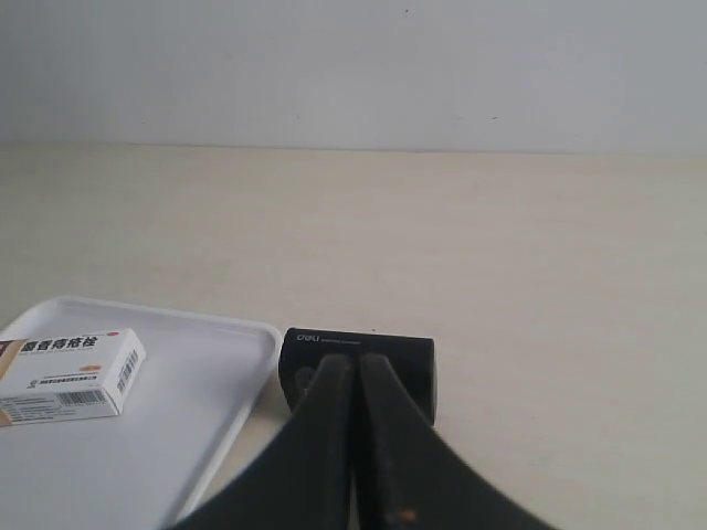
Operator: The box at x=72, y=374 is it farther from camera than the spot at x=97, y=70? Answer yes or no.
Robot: no
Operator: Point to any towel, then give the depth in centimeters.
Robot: no towel in this image
